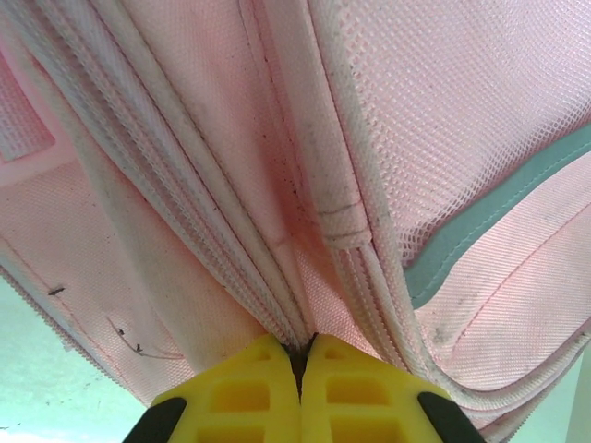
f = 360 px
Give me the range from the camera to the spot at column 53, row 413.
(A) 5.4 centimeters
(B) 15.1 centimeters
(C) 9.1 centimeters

B

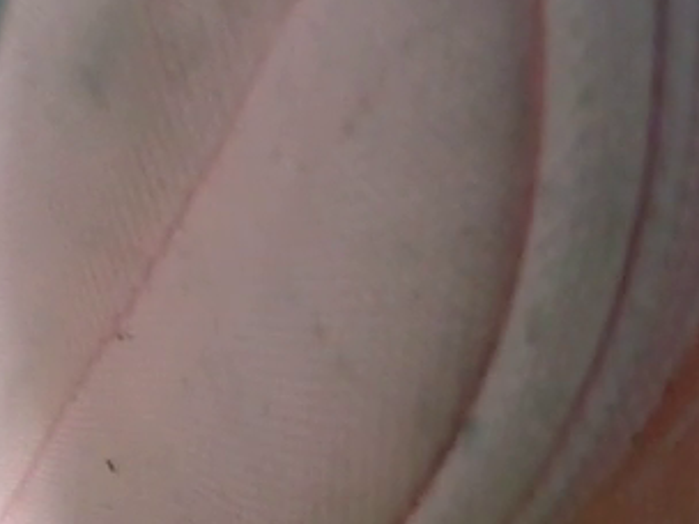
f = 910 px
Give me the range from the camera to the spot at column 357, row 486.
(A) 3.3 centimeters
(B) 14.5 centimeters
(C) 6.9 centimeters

C

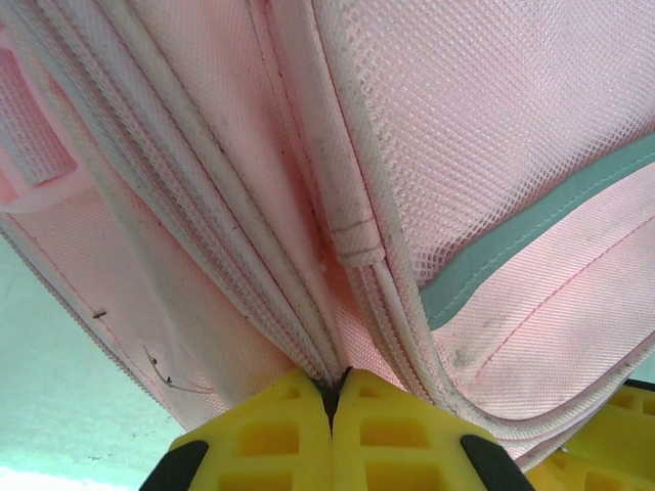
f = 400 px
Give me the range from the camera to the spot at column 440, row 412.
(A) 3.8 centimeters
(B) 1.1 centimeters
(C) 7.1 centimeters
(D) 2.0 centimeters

C

